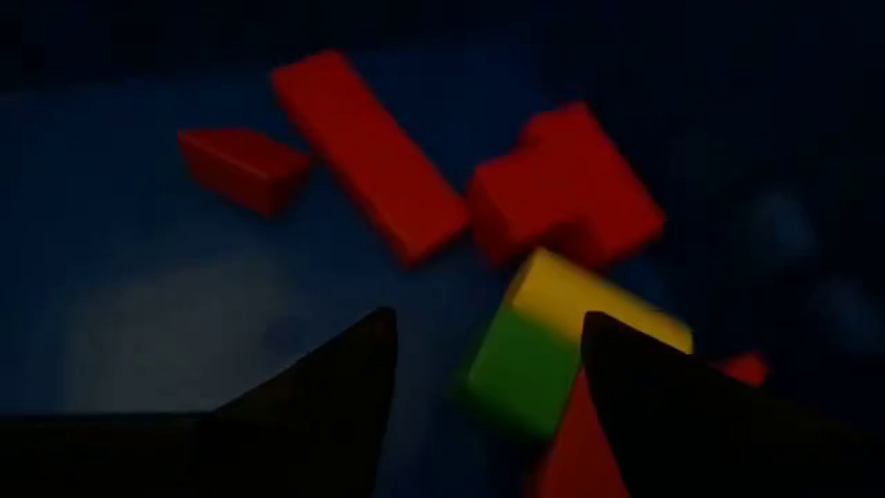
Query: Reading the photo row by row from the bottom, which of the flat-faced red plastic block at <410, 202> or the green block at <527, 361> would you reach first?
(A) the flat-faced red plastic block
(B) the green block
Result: B
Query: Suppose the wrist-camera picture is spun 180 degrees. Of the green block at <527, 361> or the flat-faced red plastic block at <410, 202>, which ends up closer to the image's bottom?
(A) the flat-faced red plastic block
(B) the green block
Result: A
